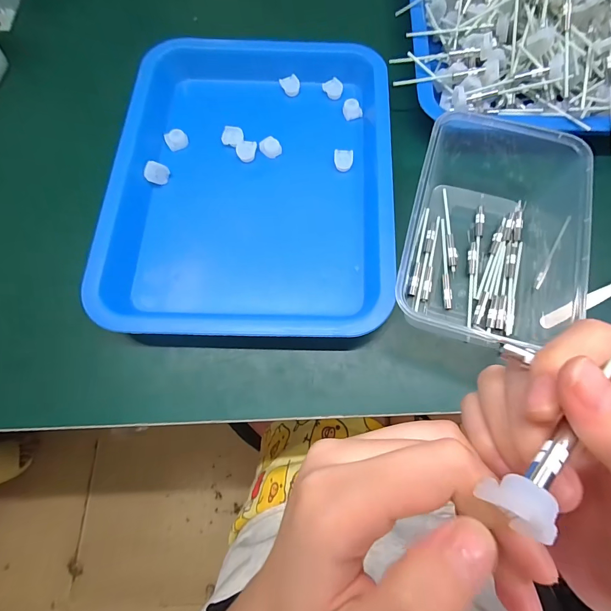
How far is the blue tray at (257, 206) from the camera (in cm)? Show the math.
Edge pixels: (91, 244), (396, 244)
Actual span ≈ 25.8 cm
Span in pixels = 396 − 91 = 305 px
Focal length ≈ 350 px
Depth = focal length × actual span / span in pixels = 350 × 25.8 / 305 = 29.6 cm
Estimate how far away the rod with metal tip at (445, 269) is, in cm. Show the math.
Edge pixels: (443, 218), (448, 310)
Actual span ≈ 7.4 cm
Span in pixels = √((448 − 443)² + (310 − 218)²) = 92 px
Depth = focal length × actual span / span in pixels = 350 × 7.4 / 92 = 28.2 cm
